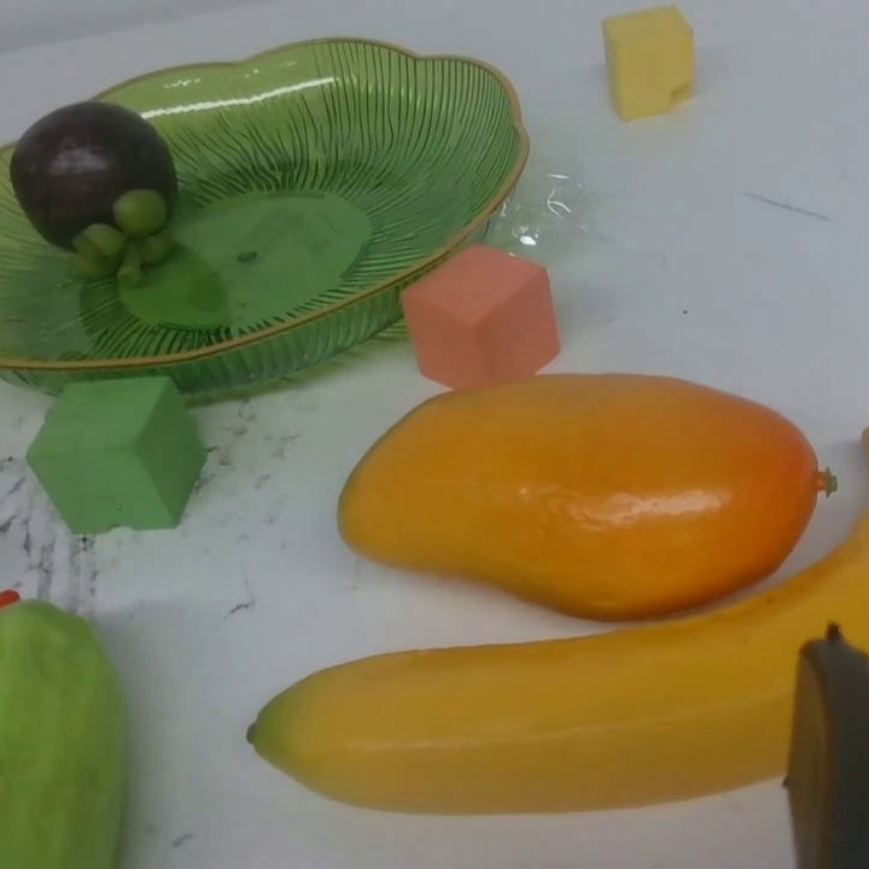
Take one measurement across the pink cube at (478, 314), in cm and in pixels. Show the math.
Actual size ≈ 4.9 cm
Endpoints: (409, 329), (551, 300)
Size in the image = √((551 - 409)² + (329 - 300)²) = 145 px
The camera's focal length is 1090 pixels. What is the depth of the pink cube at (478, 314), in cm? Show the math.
Depth = focal length × actual size / size in the image = 1090 × 4.9 / 145 = 36.8 cm
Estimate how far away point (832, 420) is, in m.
0.332
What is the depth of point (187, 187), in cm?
50.2
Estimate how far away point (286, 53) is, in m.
0.505
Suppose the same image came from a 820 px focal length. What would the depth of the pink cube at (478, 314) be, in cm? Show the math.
Depth = focal length × actual size / size in the image = 820 × 4.9 / 145 = 27.7 cm
